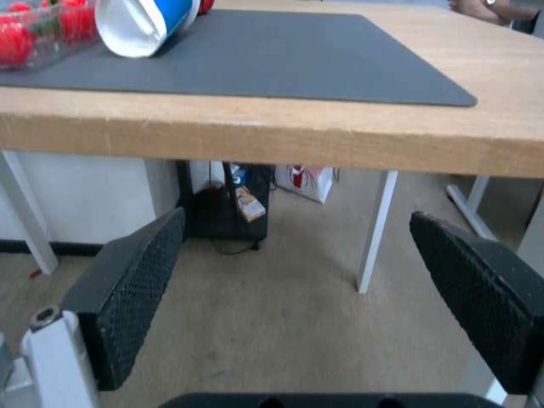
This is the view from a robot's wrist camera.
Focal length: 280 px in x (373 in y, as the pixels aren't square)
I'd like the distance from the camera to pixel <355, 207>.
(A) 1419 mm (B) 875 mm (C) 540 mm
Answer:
A
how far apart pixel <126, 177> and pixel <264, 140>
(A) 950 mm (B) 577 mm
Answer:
A
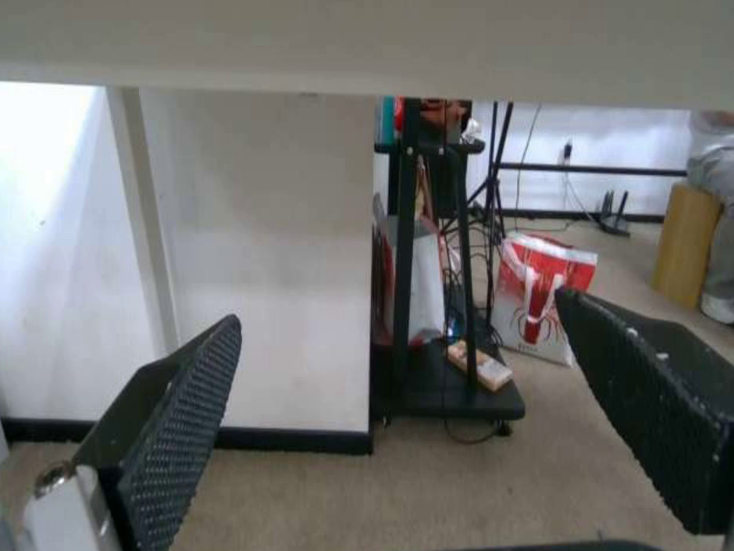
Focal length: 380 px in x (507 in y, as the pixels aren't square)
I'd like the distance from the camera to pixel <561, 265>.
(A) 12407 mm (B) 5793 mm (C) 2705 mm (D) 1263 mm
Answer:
D
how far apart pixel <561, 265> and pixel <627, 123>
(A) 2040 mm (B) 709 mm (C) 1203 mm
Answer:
A
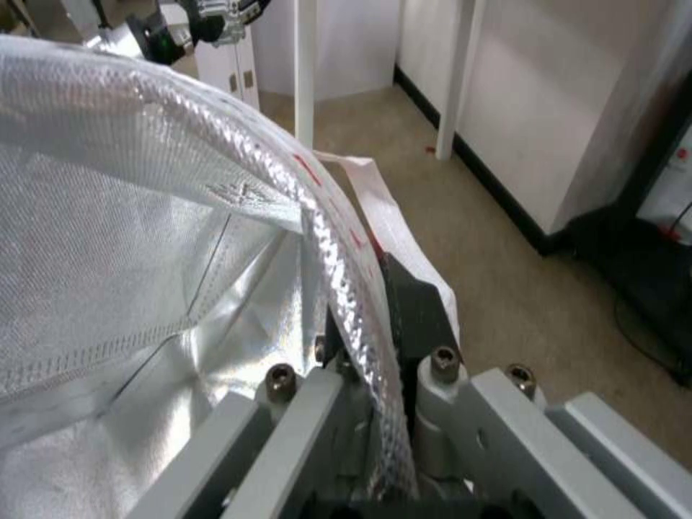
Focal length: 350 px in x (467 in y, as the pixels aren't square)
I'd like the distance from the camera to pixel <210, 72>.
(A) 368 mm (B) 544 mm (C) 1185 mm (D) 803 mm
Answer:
C
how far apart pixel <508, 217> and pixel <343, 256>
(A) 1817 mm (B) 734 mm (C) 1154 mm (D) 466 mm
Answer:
C
